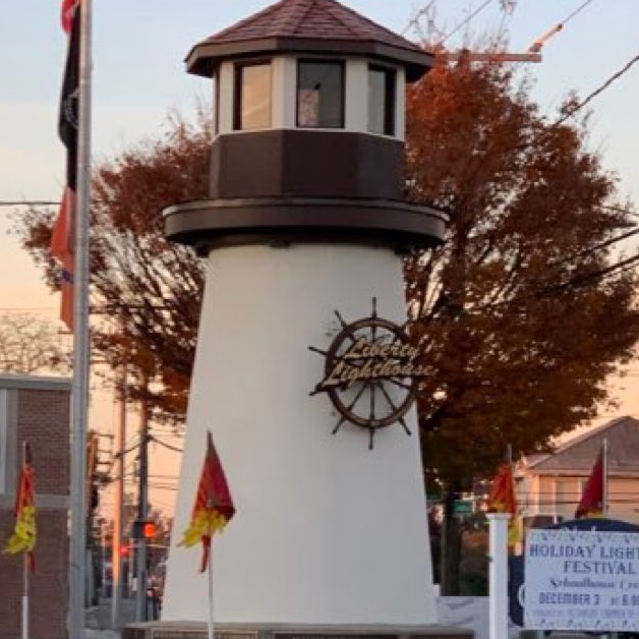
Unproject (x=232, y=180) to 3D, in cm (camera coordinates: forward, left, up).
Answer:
(2791, 102, 164)

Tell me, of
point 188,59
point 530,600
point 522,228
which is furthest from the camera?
point 522,228

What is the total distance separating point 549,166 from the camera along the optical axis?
46.2m

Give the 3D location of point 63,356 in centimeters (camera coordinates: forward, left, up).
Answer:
(8009, 865, -126)

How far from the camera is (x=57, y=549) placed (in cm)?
5106

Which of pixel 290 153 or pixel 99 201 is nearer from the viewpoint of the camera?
pixel 290 153

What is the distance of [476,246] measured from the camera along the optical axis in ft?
148

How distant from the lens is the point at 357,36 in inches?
1087

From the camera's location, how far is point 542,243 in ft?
149

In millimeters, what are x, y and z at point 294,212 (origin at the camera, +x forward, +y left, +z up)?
(27160, 285, 1232)

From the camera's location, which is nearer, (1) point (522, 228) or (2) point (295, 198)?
(2) point (295, 198)

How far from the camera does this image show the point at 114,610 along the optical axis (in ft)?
209

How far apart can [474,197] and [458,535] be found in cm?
955

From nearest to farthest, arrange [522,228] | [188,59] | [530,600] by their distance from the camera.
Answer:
1. [530,600]
2. [188,59]
3. [522,228]

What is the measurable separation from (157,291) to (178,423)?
4607 millimetres

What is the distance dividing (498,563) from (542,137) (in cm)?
2382

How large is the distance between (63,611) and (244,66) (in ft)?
83.8

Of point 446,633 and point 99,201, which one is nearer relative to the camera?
point 446,633

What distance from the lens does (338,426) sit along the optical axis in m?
27.2

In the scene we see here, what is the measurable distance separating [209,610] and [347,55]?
666cm

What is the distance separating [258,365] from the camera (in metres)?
27.4

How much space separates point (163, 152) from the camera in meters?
47.0

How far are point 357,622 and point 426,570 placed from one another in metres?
1.34
